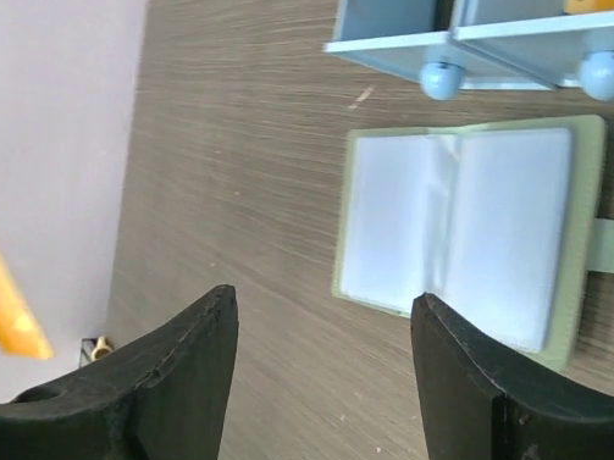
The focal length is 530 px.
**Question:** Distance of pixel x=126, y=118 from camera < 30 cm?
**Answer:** no

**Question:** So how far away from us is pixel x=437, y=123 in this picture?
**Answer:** 28.5 cm

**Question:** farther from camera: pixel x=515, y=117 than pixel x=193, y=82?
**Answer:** no

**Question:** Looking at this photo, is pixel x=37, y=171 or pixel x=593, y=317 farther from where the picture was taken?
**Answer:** pixel x=37, y=171

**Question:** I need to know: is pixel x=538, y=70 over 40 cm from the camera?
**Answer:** no

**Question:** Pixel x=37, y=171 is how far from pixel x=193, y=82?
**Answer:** 28.7 cm

